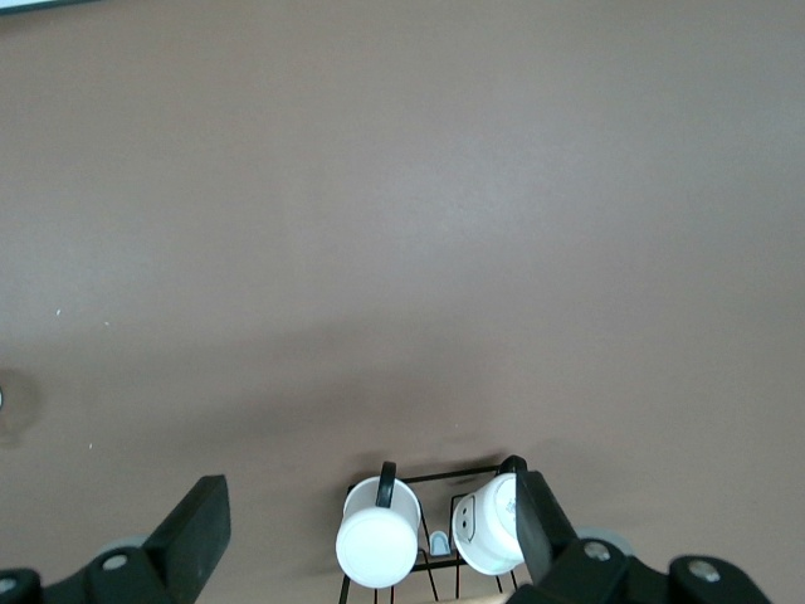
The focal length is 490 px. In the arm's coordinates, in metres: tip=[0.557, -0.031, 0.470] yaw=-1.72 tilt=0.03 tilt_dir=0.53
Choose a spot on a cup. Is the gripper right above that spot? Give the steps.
Cup: pixel (375, 544)
Spot straight below the gripper: (401, 317)
Offset right in the picture ~ -0.028 m
Offset up in the picture ~ -0.220 m
Picture right, in the arm's axes = (cos(yaw), sin(yaw)) = (cos(-1.72), sin(-1.72)) = (-0.149, -0.989)
Picture up, in the arm's axes = (-sin(yaw), cos(yaw)) = (0.989, -0.149)
Move = offset right * picture right + offset up * picture up = -0.028 * (-0.149, -0.989) + (-0.220) * (0.989, -0.149) = (-0.213, 0.060) m
Target = tip + move = (0.557, -0.031) + (-0.213, 0.060) = (0.344, 0.029) m
Length of the move = sqrt((-0.213)**2 + 0.060**2) = 0.221 m
Lined up (within 0.02 m)? 0.221 >= 0.02, so no
